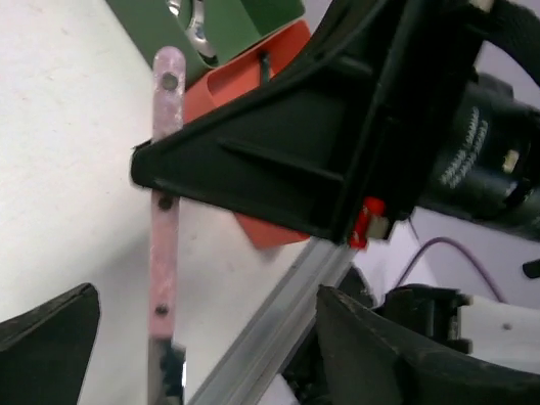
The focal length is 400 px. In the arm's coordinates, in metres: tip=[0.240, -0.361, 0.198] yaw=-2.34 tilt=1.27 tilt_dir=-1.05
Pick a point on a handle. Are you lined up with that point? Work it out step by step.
Handle: at (165, 205)
Going straight down, the gripper lands at: (180, 299)
Gap right in the image ≈ -0.014 m
Gap up in the image ≈ 0.034 m
Image right, in the arm's axes = (cos(yaw), sin(yaw)) = (cos(-2.34), sin(-2.34)) = (-0.696, -0.718)
Image up, in the arm's axes = (-sin(yaw), cos(yaw)) = (0.718, -0.696)
Move = gap right · image right + gap up · image up = -0.014 · (-0.696, -0.718) + 0.034 · (0.718, -0.696) = (0.034, -0.014) m
Target = tip + move = (0.240, -0.361) + (0.034, -0.014) = (0.274, -0.375) m
Length of the move = √(0.034² + (-0.014)²) = 0.037 m
Lined up (within 0.02 m)? 0.037 ≥ 0.02, so no
